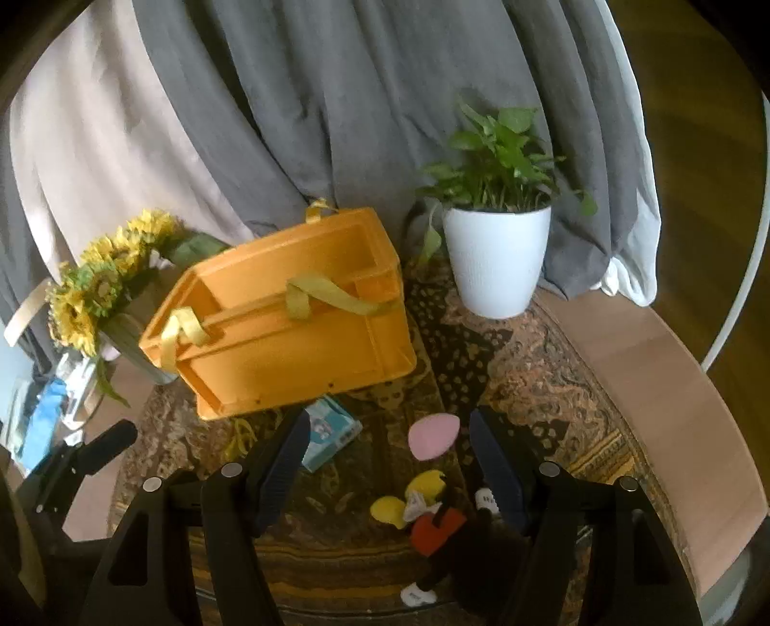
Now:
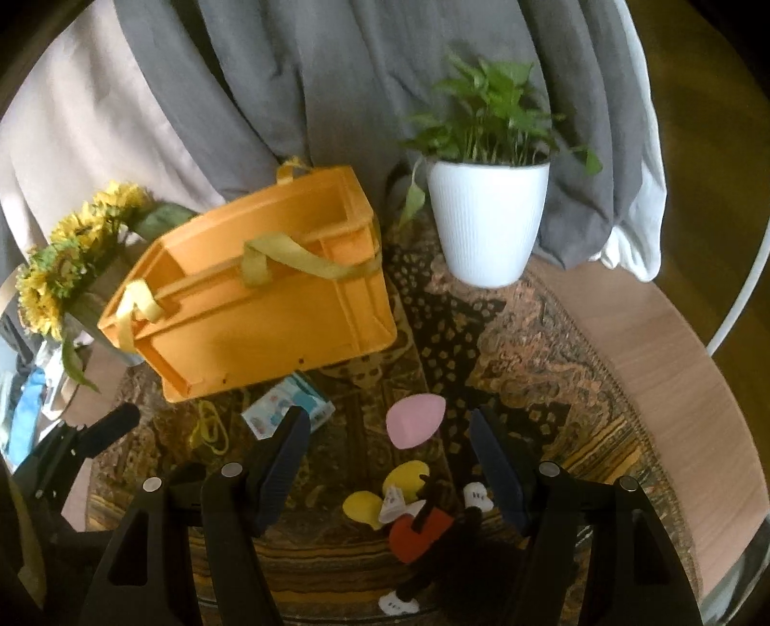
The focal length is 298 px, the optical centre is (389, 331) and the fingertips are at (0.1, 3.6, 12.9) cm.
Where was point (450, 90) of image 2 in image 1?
[463, 146]
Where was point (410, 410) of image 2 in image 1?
[428, 428]
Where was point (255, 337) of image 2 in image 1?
[287, 363]
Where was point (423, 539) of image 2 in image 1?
[441, 533]
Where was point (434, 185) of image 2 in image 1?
[449, 227]
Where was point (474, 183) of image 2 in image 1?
[484, 227]
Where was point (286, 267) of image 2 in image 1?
[324, 304]
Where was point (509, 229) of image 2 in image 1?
[515, 267]
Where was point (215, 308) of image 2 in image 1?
[256, 337]
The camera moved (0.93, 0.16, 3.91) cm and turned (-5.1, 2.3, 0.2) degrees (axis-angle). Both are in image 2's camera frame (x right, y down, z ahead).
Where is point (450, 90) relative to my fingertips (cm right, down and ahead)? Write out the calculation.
In image 1: (463, 146)
Lens distortion: too large to triangulate
Depth ~ 18.7 cm
Right of the camera ~ 5.1 cm
Down from the camera ~ -20.4 cm
From the fingertips = (right, down, depth) - fingertips = (5.1, -20.4, 18.7) - (0.1, 3.6, 12.9) = (5.0, -24.0, 5.8) cm
Would closing now pinch that exact spot? no
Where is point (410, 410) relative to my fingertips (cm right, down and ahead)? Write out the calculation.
In image 1: (428, 428)
Lens distortion: too large to triangulate
Depth ~ 21.6 cm
Right of the camera ~ 1.5 cm
Down from the camera ~ 5.9 cm
From the fingertips = (right, down, depth) - fingertips = (1.5, 5.9, 21.6) - (0.1, 3.6, 12.9) = (1.4, 2.3, 8.7) cm
Would closing now pinch that exact spot? no
